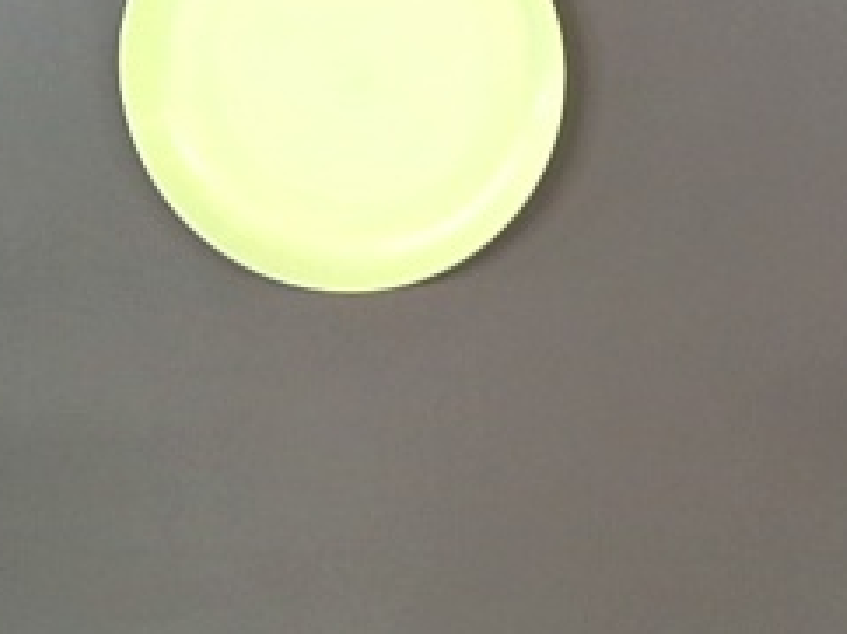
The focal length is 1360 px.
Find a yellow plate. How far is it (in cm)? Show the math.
Pixel: (341, 36)
Endpoints: (120, 68), (565, 68)
Apparent span = 565 - 120 = 445 px
Actual span ≈ 18.6 cm
Depth = focal length · actual span / apparent span = 1360 · 18.6 / 445 = 56.8 cm
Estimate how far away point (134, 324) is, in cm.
60.3
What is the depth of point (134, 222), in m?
0.59
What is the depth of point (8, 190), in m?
0.59
